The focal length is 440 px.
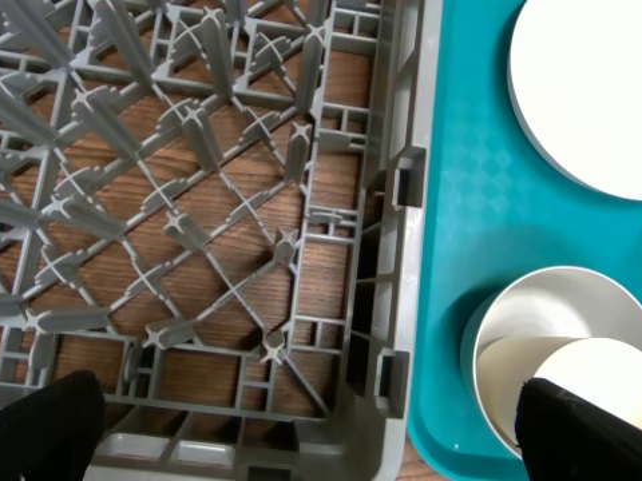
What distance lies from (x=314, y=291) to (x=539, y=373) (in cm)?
13.6

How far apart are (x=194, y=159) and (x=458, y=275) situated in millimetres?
197

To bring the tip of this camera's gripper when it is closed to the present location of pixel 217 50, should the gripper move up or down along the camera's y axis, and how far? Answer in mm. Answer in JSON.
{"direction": "up", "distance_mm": 136}

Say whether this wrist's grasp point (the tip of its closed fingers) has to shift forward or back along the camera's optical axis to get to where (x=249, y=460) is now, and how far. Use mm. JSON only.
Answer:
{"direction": "forward", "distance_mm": 109}

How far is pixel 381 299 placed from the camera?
22.3cm

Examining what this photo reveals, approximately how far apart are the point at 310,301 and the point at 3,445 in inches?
8.80

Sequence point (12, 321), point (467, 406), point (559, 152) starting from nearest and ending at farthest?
point (12, 321) < point (467, 406) < point (559, 152)

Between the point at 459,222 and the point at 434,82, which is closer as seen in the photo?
the point at 434,82

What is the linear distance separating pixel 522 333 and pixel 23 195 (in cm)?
33.9

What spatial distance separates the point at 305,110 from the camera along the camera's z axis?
290mm

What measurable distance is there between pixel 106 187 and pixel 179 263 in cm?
7.0

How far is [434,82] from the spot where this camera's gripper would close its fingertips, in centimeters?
17.0

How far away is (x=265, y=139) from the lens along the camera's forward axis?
29.0 cm

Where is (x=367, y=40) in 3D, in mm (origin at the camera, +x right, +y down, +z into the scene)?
(32, -139, 302)

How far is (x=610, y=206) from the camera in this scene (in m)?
0.324

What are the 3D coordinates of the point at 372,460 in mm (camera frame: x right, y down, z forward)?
(23, 99, 194)

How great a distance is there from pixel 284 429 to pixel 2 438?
21.8 cm

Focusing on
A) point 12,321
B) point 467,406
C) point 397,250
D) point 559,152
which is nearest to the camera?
point 397,250

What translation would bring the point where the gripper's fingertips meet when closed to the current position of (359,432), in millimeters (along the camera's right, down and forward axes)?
(22, 63, 124)

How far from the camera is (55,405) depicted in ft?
0.252

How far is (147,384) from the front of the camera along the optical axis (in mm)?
260

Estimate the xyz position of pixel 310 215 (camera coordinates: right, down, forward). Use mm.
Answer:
(-7, -16, 282)

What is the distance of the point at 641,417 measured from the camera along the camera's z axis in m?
0.213

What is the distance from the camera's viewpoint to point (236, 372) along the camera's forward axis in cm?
27.1

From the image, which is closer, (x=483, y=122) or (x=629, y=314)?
(x=629, y=314)

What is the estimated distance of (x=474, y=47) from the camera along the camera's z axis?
0.327 metres
